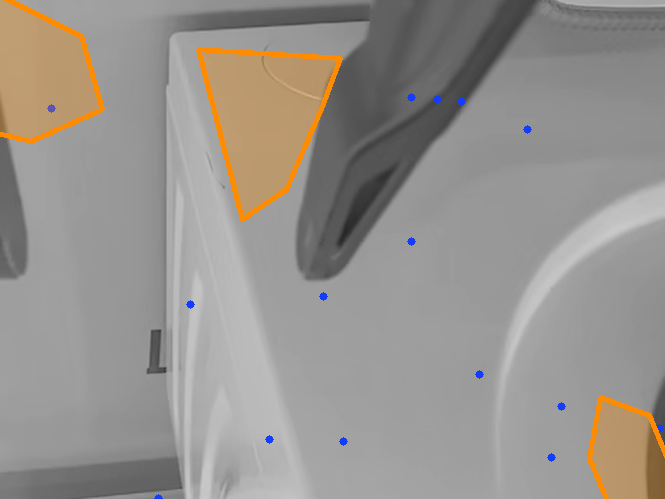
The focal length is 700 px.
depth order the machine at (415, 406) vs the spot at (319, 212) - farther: the machine at (415, 406)
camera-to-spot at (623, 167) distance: 40.5 centimetres
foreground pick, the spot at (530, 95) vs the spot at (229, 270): the spot at (229, 270)
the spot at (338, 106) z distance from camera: 9.0 centimetres
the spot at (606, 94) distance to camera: 45.9 centimetres
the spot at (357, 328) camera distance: 29.5 centimetres
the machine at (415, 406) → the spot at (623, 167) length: 20.5 centimetres
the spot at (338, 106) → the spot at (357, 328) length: 21.1 centimetres
